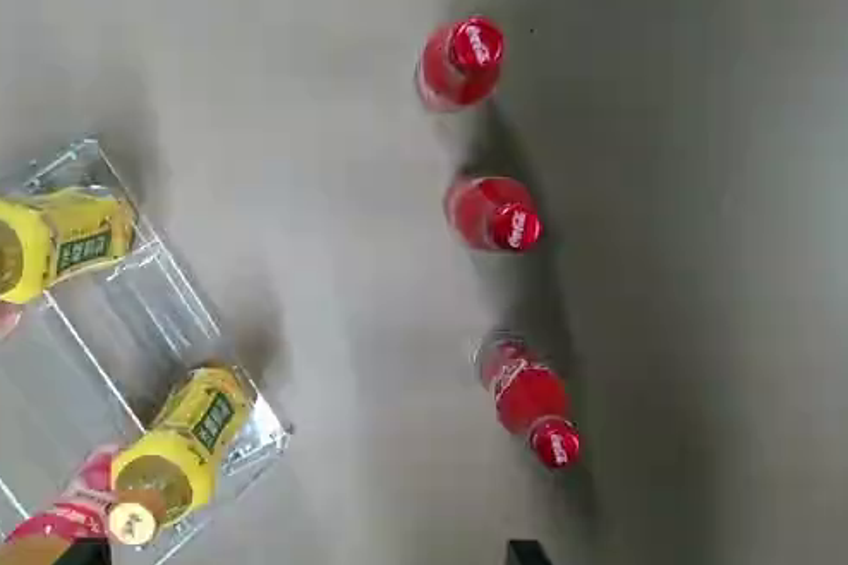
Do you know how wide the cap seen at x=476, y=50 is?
~2.9 centimeters.
